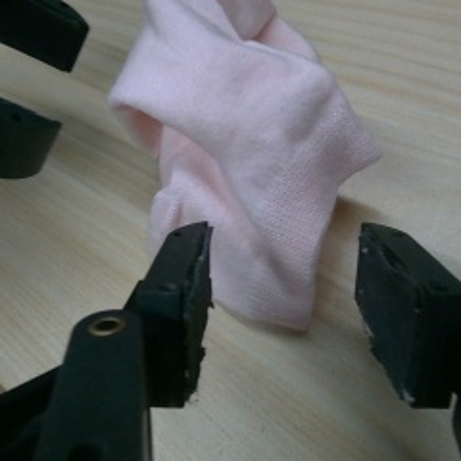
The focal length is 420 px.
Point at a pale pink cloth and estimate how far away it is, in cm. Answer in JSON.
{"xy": [227, 100], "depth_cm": 11.1}
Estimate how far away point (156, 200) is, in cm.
12.6
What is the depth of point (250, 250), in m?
0.12
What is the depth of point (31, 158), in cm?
12.5
